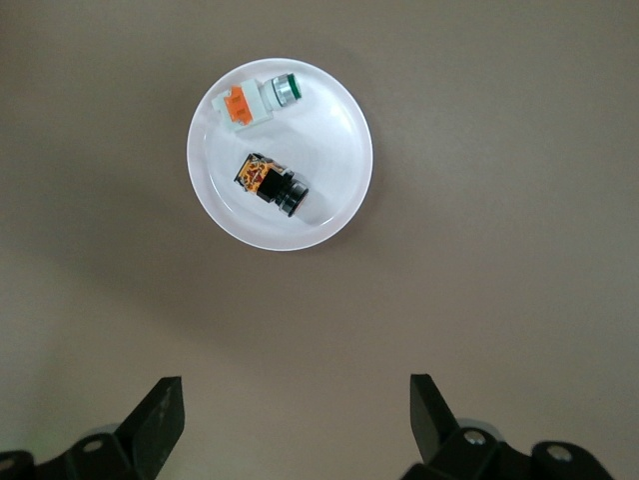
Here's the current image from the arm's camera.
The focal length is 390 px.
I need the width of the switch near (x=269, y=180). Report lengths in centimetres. I'd say 3.7 cm.
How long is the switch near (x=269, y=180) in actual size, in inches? I'd say 2.6 in.
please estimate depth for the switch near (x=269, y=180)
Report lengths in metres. Roughly 0.370 m from the viewpoint.
